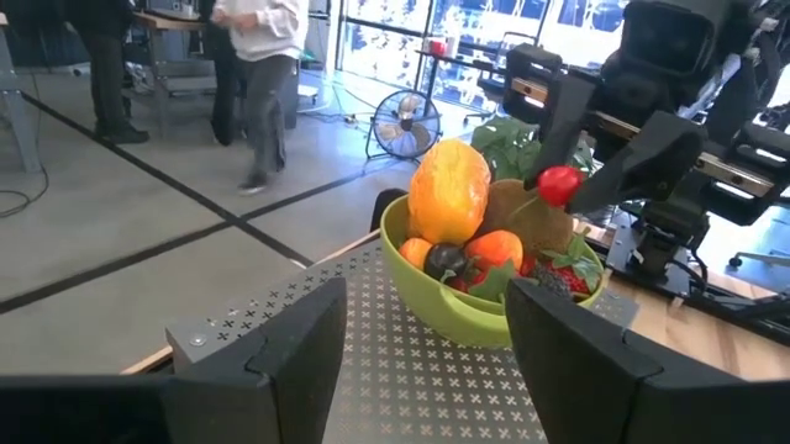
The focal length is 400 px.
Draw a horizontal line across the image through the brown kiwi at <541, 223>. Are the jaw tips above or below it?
Below

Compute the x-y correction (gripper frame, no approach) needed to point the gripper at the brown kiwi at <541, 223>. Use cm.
8.5 centimetres right / 3.4 centimetres down

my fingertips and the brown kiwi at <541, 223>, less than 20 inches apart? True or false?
True

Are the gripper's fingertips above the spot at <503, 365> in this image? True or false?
True

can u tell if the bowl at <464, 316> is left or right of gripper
Right

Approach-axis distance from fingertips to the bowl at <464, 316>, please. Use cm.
Around 8.1 centimetres

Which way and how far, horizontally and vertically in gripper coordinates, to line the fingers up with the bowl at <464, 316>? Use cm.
2.4 centimetres right / 5.9 centimetres down

